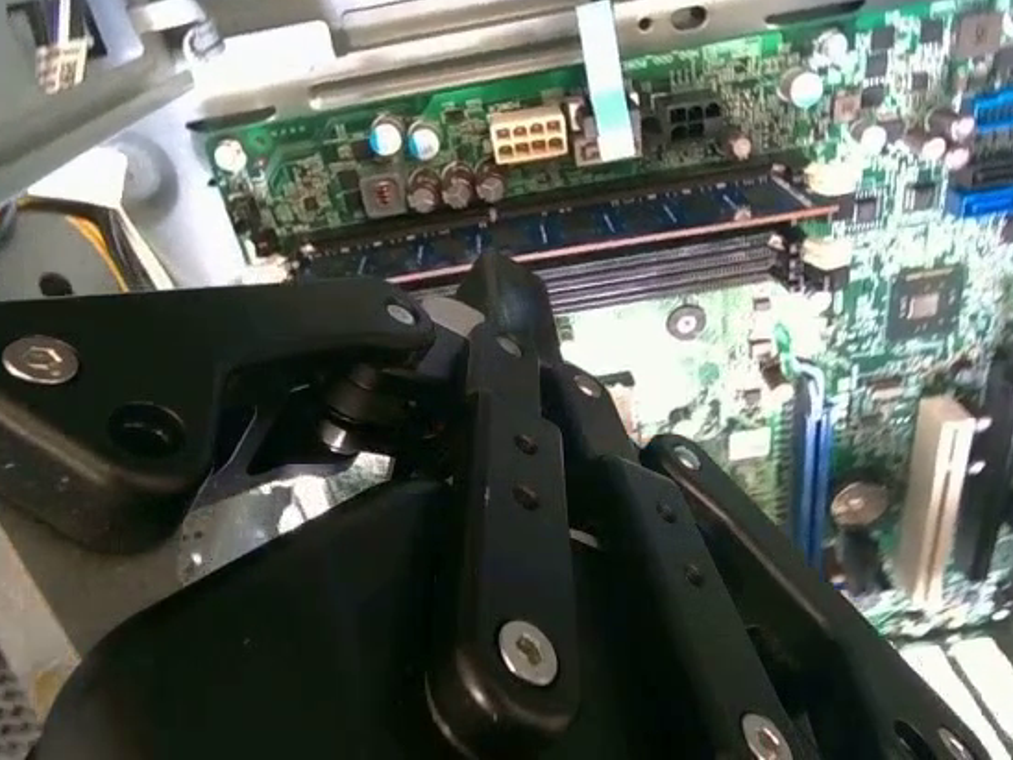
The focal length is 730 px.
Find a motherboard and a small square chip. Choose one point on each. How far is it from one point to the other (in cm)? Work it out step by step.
Motherboard: at (814, 287), depth ~ 19.8 cm
Small square chip: at (928, 296), depth ~ 21.8 cm
Gap in the image plane ~ 4.4 cm
Depth gap = 21.8 - 19.8 = 2.0 cm
Straight-line distance = sqrt(gap in the image plane**2 + depth gap**2) = sqrt(4.4**2 + 2.0**2) = 4.8 cm
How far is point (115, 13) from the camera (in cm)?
18.0
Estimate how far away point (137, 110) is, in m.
0.153
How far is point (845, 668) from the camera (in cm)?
8.3
